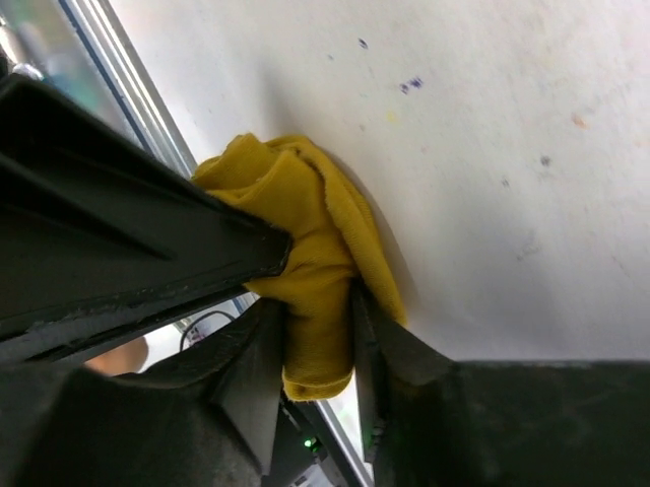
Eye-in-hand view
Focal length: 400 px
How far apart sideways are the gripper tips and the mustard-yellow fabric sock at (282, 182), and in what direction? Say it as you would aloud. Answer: Left by one centimetre
